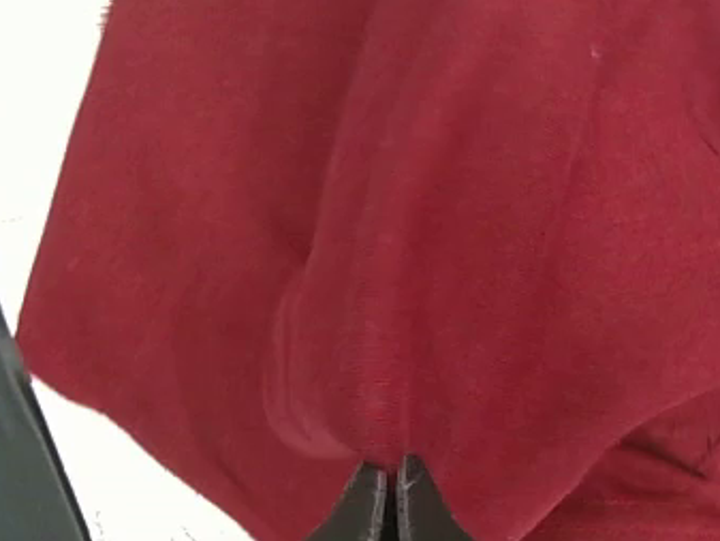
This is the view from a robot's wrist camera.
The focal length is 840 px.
the spot at pixel <50, 99> camera depth (inches)	11
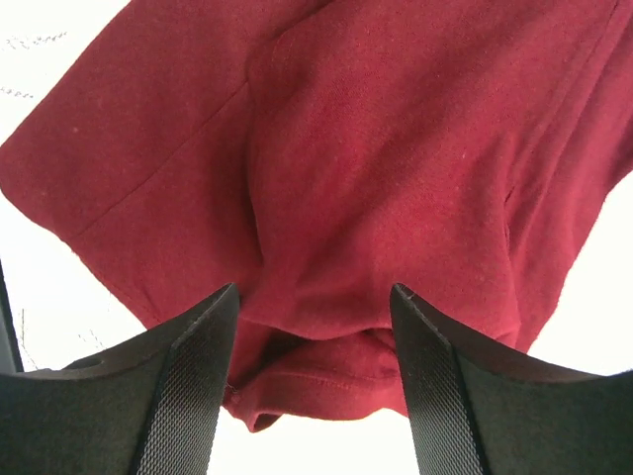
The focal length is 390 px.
the spot at pixel <243, 86> camera depth (inches)	6
